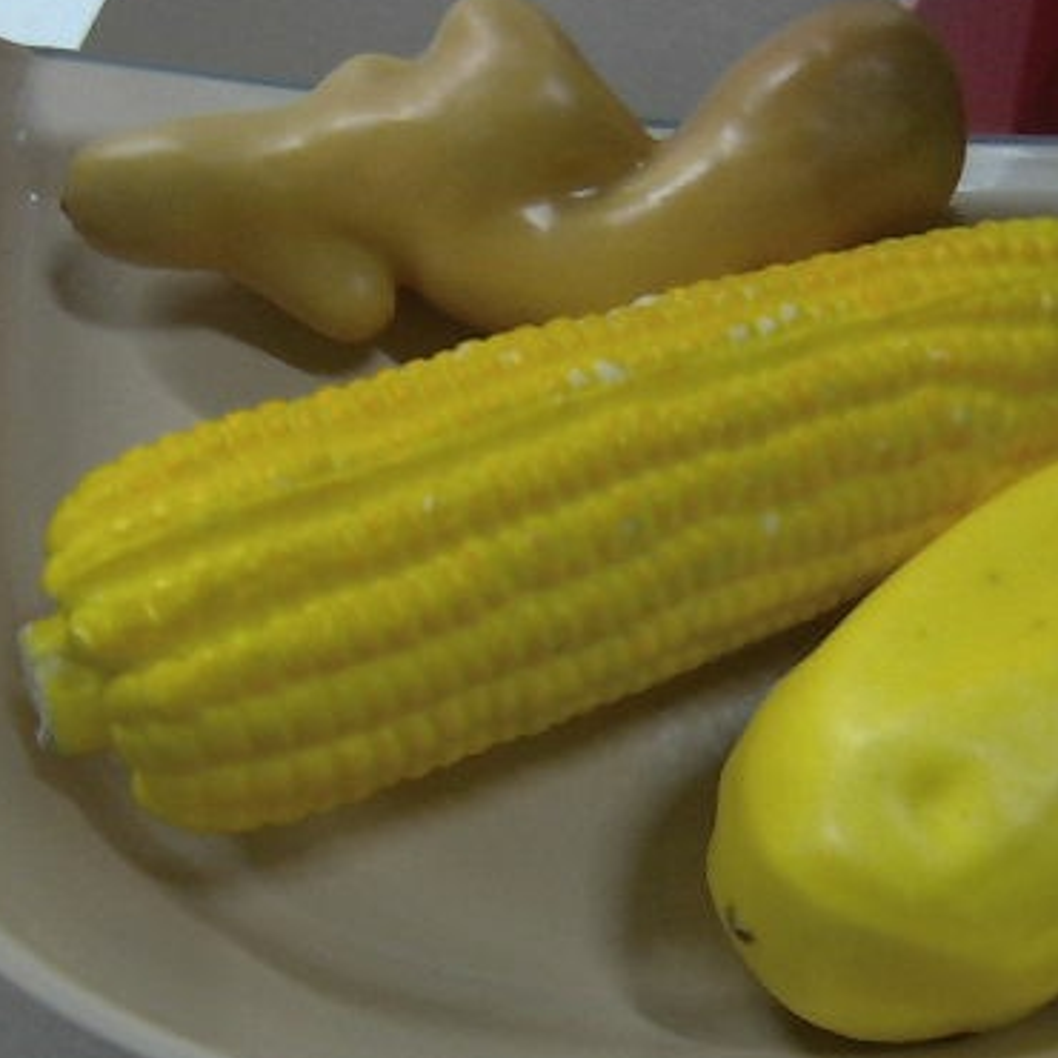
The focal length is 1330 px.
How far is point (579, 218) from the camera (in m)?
0.204
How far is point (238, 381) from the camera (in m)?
0.228
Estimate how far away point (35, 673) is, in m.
0.171
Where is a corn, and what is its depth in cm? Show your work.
Location: (330, 593)
Endpoints: (598, 316), (711, 655)
Apparent size = √((711 - 598)² + (655 - 316)²) = 357 px
Physical size ≈ 4.8 cm
Depth = focal length × physical size / apparent size = 1330 × 4.8 / 357 = 17.9 cm
